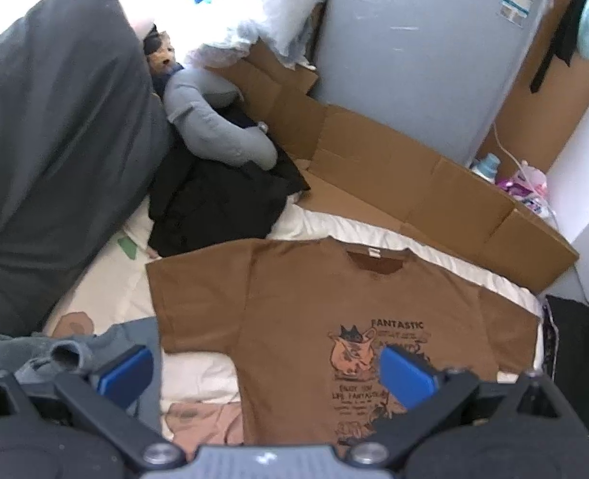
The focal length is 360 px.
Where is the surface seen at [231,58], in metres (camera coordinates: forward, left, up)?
(0.712, 0.134, 0.405)

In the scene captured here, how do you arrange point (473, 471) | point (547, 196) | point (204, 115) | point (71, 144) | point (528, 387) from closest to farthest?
point (473, 471) < point (528, 387) < point (71, 144) < point (204, 115) < point (547, 196)

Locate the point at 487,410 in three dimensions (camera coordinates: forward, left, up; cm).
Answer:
(7.9, -5.4, -4.6)

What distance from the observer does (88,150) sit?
483mm

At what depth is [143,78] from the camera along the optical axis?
0.554 m

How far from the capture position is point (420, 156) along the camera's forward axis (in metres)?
0.766

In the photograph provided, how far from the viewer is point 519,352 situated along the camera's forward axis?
662 mm

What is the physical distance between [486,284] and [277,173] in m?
0.566

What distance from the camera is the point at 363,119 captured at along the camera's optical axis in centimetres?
77.6

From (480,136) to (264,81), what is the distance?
0.515 m

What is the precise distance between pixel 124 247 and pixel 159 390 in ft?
0.942

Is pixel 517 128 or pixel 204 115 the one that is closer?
pixel 204 115

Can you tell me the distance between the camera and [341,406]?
518 millimetres

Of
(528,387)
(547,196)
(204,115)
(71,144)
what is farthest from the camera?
(547,196)

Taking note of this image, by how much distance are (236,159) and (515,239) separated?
0.663 m

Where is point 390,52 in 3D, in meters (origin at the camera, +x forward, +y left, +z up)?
(0.669, -0.210, 0.402)

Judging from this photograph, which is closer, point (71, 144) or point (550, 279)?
point (71, 144)

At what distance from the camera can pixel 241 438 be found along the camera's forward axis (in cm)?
45.6

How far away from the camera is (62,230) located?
481 millimetres

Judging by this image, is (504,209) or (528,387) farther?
(504,209)

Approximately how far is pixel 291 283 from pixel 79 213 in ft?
1.297

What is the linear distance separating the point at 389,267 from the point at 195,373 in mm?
445

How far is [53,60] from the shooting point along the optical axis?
0.381 m
